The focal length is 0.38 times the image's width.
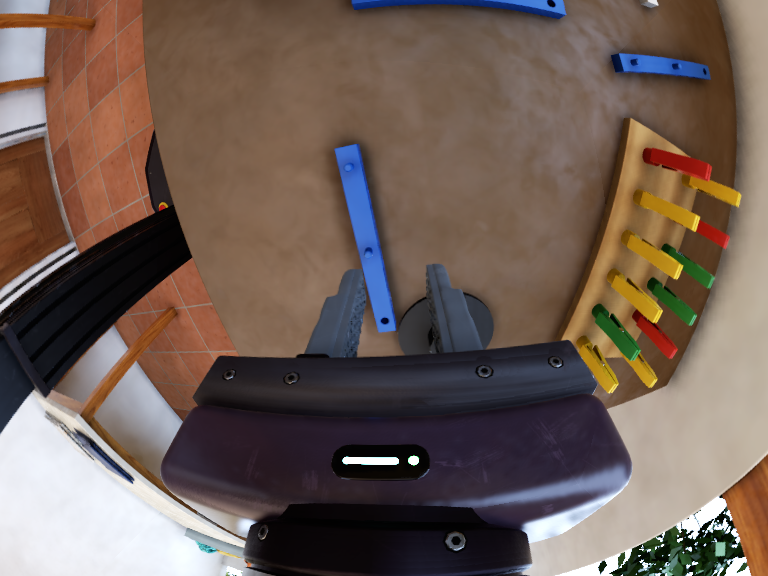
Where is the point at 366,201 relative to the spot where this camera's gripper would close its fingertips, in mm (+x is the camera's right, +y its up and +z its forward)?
(-19, 58, 36)

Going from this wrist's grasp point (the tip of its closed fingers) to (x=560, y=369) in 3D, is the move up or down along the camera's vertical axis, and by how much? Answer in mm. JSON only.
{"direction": "down", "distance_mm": 25}

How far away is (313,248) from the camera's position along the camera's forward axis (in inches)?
9.14

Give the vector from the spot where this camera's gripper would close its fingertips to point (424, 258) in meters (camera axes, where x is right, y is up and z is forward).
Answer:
(0.026, 0.020, 0.069)

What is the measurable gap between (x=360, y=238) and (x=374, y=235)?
0.011 metres

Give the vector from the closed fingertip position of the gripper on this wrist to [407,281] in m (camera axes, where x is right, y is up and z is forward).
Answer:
(0.013, 0.002, 0.080)

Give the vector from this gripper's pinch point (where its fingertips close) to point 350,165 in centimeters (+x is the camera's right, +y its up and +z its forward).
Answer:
(-2.9, 7.8, 1.6)

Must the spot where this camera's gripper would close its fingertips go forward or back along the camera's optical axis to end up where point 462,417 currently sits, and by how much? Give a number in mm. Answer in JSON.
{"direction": "back", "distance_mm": 107}

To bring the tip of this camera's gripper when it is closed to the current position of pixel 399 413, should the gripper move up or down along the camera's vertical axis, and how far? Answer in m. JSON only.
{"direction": "down", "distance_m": 0.032}

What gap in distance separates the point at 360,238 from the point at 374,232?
1.2 centimetres

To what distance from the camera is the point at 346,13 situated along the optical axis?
0.139m

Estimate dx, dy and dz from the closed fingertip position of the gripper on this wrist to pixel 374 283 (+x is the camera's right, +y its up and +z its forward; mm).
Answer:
(-14, 0, 68)

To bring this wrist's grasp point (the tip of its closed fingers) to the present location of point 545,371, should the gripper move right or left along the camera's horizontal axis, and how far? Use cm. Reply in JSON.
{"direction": "right", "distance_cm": 3.5}

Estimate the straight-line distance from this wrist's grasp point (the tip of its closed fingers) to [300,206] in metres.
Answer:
0.107

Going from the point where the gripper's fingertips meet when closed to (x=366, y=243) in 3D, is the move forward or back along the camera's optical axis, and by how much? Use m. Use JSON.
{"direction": "forward", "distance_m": 0.052}

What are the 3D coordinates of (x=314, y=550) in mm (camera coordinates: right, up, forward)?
(-10, -38, 29)

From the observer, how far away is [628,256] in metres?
0.208

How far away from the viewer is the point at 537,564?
756mm

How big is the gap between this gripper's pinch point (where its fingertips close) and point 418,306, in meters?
0.092

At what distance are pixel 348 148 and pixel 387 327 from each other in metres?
0.151
